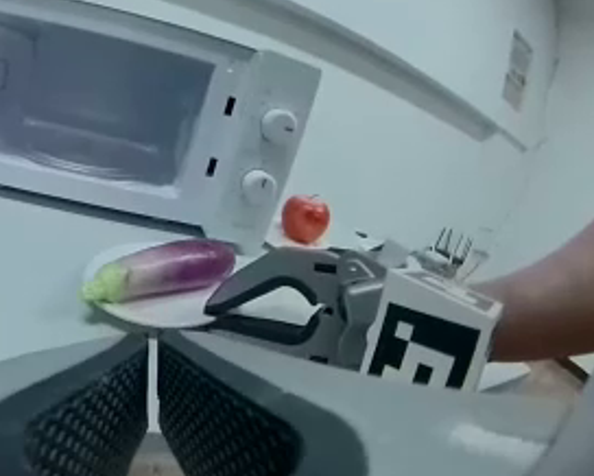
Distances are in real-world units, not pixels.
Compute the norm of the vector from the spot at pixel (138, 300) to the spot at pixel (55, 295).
About 6.9 cm.
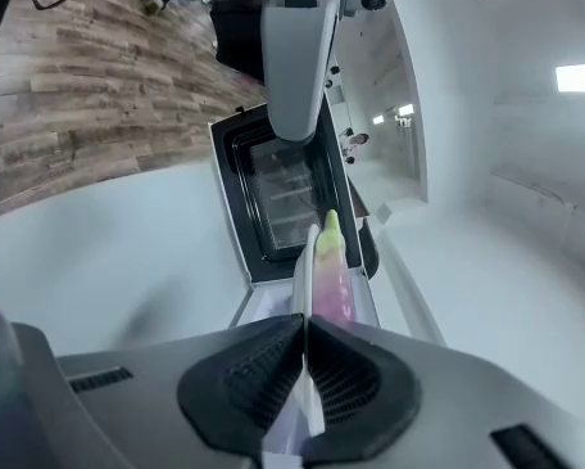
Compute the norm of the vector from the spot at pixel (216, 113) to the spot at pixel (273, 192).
About 199.8 cm.
